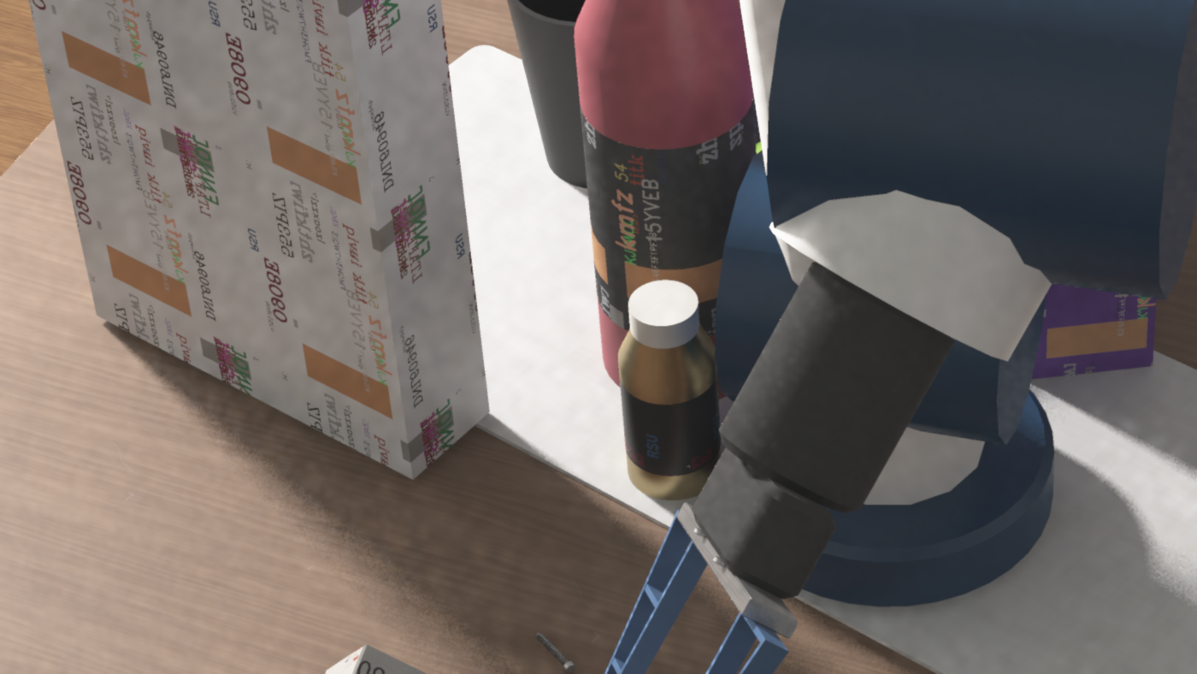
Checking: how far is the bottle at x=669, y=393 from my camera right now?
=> 1.49 m, roughly.
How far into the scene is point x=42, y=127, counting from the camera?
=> About 3.33 m.
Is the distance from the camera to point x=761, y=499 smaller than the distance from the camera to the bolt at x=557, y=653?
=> yes
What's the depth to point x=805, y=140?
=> 1.03 m.
